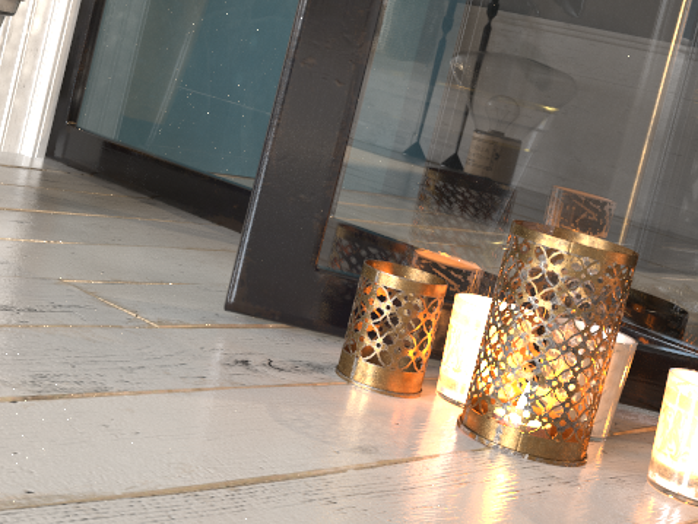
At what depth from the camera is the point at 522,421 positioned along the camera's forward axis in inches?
44.3

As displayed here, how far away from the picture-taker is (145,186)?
2067 millimetres

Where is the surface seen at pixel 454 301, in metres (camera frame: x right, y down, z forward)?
(0.10, 0.04, 1.25)

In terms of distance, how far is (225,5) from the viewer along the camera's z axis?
1.99 metres

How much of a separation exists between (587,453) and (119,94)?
1190mm

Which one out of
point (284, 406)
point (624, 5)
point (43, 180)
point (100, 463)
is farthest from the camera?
point (43, 180)

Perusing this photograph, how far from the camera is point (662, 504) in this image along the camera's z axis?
111 cm

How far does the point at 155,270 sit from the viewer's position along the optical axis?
1520 mm

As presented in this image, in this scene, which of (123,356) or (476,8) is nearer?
(123,356)

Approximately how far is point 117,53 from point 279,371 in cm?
109

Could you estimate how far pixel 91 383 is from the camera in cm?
100

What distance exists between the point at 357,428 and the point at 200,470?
0.23 m

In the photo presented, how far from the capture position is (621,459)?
1.22m

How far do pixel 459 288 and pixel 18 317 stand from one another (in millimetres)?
468

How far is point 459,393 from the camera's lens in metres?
1.24

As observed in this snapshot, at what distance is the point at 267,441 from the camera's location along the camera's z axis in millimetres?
984

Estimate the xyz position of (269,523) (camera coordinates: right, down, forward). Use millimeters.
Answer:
(-51, 161, 825)

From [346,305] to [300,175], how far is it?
14 centimetres

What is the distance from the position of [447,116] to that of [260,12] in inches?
27.2

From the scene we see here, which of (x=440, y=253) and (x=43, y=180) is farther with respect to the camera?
(x=43, y=180)

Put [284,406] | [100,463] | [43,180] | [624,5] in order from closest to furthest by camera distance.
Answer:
[100,463] → [284,406] → [624,5] → [43,180]

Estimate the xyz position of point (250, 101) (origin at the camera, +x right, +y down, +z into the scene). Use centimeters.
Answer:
(-15, -24, 195)

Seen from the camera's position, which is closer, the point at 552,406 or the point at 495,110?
the point at 552,406
